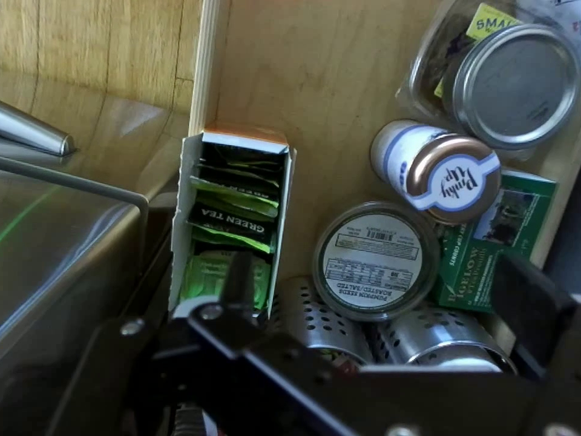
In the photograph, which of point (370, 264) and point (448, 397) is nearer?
point (448, 397)

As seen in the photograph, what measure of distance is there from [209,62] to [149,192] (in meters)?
0.127

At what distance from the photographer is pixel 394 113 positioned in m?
0.444

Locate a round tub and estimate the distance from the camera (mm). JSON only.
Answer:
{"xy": [374, 261], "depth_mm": 420}

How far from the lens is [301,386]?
82mm

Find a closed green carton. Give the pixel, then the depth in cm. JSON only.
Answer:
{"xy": [477, 261], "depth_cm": 40.4}

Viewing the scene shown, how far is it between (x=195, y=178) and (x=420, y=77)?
20.8 cm

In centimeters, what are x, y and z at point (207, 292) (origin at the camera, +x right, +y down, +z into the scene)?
(-6.9, 6.2, 36.8)

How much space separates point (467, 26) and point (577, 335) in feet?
1.109

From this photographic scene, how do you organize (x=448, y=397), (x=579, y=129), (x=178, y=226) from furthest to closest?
1. (x=579, y=129)
2. (x=178, y=226)
3. (x=448, y=397)

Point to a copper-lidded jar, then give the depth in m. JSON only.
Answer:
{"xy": [459, 182], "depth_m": 0.323}

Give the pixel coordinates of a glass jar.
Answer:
(517,85)

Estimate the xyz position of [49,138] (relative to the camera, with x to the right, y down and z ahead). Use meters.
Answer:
(-0.219, -0.072, 0.403)

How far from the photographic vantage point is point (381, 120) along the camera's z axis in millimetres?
446

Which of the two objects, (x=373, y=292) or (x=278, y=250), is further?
(x=373, y=292)

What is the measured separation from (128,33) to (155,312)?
715mm

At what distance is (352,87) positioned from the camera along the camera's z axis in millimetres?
432

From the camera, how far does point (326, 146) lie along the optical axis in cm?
45.1

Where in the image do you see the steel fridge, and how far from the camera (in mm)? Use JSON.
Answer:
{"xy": [18, 273], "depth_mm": 236}

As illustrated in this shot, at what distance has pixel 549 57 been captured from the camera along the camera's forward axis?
321 millimetres

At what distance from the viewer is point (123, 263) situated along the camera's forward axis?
0.336m

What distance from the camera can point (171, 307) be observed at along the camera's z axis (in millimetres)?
373
